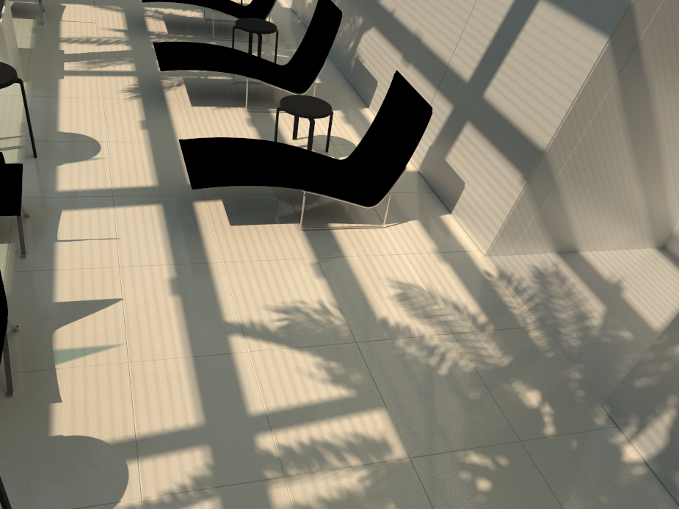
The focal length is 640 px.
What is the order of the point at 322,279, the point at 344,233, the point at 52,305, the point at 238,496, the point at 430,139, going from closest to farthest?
the point at 238,496 < the point at 52,305 < the point at 322,279 < the point at 344,233 < the point at 430,139

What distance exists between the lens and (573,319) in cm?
548

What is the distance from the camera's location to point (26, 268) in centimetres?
500

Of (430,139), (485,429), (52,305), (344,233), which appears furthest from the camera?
(430,139)

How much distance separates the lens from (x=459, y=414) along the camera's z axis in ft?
14.1

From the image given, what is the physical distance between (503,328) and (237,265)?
2.26 metres

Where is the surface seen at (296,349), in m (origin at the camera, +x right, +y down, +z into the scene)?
(-0.31, 0.69, 4.64)

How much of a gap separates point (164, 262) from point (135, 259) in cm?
23

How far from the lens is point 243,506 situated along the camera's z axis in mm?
3445

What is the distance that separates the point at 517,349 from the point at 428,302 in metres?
0.84

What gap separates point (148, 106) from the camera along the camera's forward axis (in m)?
7.86

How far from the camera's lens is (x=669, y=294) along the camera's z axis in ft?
19.8

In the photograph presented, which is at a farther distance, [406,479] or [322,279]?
[322,279]

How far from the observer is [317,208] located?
253 inches

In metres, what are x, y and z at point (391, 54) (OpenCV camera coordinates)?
(0.64, -2.41, 8.48)

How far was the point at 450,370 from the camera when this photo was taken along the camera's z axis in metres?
4.69

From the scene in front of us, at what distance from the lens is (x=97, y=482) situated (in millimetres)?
3452

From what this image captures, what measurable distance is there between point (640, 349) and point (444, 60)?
12.3 feet

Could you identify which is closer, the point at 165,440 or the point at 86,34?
the point at 165,440

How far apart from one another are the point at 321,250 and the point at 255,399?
6.45ft

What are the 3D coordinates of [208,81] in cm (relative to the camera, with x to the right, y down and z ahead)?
(-169, -218, 879)

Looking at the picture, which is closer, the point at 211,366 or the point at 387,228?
the point at 211,366

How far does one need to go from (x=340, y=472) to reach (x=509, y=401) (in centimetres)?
146
